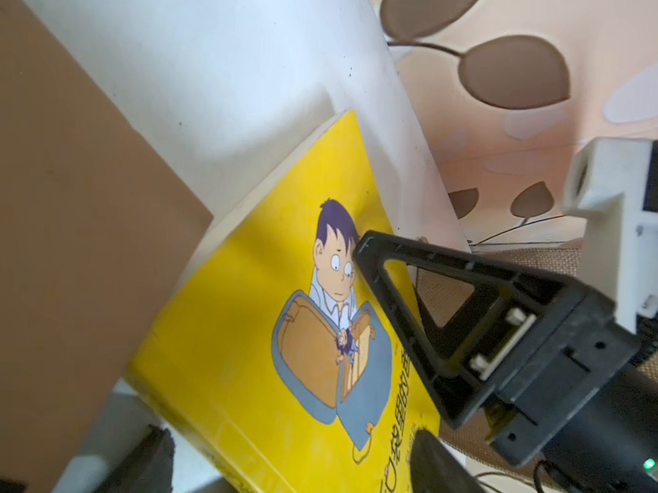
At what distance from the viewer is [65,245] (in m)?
0.057

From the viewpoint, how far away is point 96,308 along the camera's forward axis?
2.40 inches

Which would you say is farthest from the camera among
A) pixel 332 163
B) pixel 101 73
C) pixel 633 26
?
pixel 633 26

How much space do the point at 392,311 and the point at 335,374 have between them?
45 millimetres

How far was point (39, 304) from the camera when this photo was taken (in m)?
0.053

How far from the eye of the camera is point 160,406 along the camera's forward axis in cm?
7.6

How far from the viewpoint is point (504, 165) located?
452 millimetres

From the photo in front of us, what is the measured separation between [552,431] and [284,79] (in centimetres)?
18.5

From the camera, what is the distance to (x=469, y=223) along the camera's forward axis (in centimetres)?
59.6

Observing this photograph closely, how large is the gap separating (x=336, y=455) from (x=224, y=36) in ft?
0.515

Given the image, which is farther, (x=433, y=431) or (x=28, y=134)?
(x=433, y=431)

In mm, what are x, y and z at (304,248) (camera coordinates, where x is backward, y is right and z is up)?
(-133, -11, -1)

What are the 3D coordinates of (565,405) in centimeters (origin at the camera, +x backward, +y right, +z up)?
(-14.6, 9.8, -6.3)

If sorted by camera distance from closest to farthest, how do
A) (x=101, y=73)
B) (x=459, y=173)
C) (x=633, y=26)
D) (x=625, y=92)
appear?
(x=101, y=73) < (x=633, y=26) < (x=625, y=92) < (x=459, y=173)

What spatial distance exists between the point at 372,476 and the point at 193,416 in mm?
110

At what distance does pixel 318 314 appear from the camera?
0.135 metres

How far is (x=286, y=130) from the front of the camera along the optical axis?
0.491ft

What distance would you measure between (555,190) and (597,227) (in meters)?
0.340

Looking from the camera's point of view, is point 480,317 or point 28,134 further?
point 480,317

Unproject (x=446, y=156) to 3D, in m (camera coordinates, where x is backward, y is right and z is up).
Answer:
(-0.449, 0.148, 0.107)

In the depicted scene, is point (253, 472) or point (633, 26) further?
point (633, 26)

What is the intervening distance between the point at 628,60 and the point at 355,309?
1.081 feet

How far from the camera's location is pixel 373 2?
0.275 m
